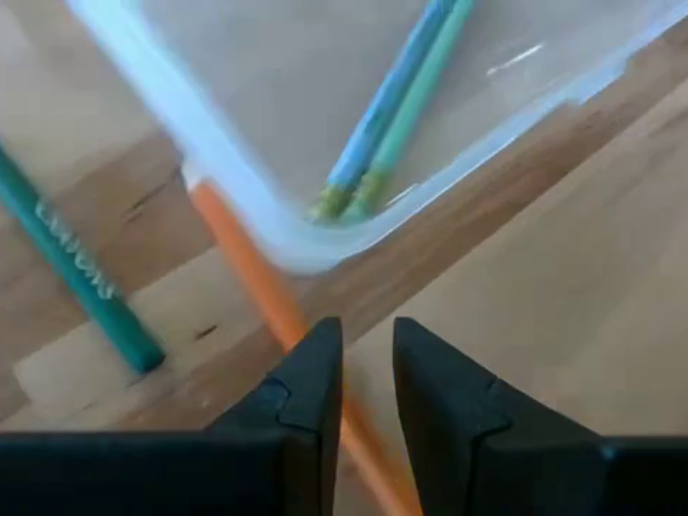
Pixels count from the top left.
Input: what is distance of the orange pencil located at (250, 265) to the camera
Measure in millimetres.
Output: 127
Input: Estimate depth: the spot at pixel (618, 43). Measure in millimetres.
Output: 202
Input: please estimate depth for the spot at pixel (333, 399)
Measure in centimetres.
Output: 7.7
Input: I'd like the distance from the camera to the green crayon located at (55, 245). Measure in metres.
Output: 0.117
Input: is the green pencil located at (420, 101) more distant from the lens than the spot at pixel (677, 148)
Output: no
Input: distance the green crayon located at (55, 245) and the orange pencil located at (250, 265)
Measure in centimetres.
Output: 5.0
